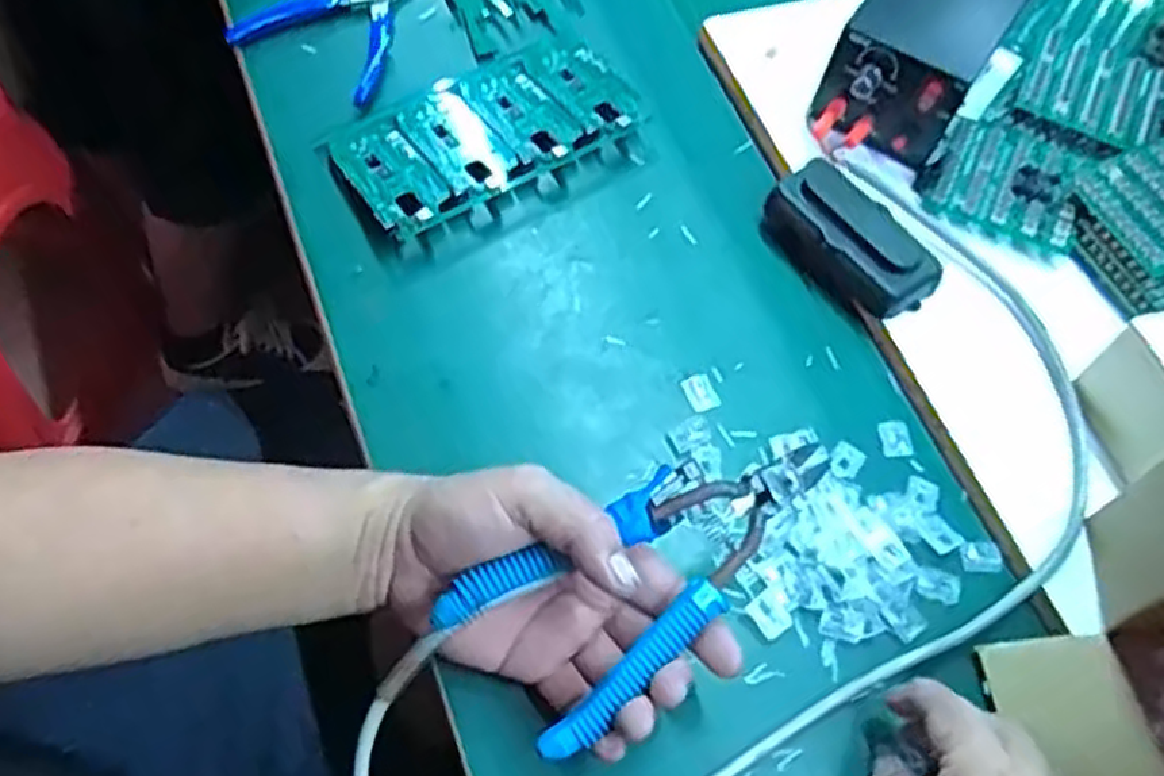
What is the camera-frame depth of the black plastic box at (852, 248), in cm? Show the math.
Edges: (779, 180), (920, 304)
True size across the view ~ 11.1 cm
Size in the image = sqrt((920 - 779)**2 + (304 - 180)**2) = 188 px
Focal length ~ 990 px
Distance from the camera = focal length * true size / size in the image = 990 * 11.1 / 188 = 58.5 cm
